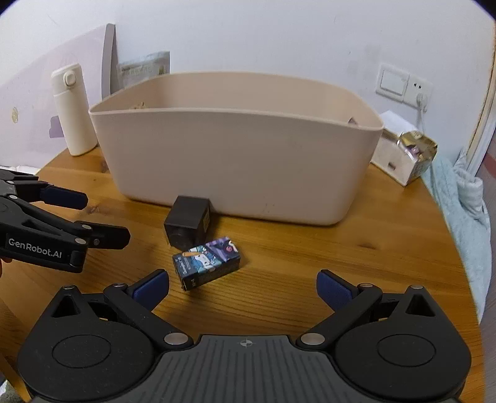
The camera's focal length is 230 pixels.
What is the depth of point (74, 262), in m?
0.100
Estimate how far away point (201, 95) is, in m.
0.327
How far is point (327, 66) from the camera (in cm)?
47.2
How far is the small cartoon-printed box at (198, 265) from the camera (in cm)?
18.0
